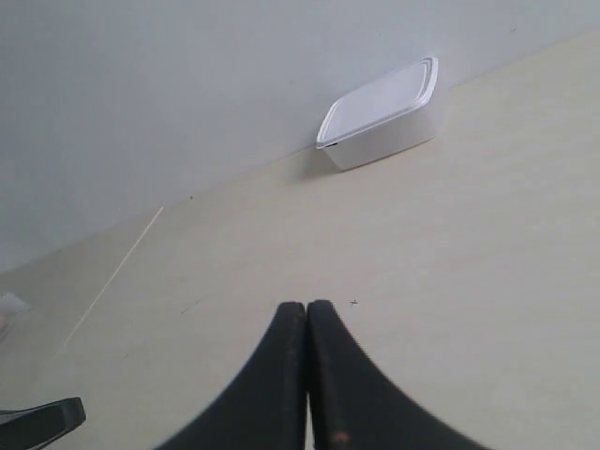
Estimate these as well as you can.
As far as I can tell, the white container @ (380, 116) is 0.63 m from the camera.
The estimated depth of the surface at (168, 39) from the camera is 0.78 m.
From where the picture was taken, the surface at (520, 233) is about 0.43 m away.
Measured from the camera, the closer of the surface at (54, 177) and the surface at (235, 315) is the surface at (235, 315).
The segment joining the surface at (478, 102) and the white container @ (380, 116) has a length of 0.13 m.
The distance separating the surface at (168, 39) and the surface at (103, 324) is roughly 0.51 m.
The camera is separated from the surface at (478, 102) by 0.62 m.
The range from the camera to the surface at (64, 95) is 0.95 m.
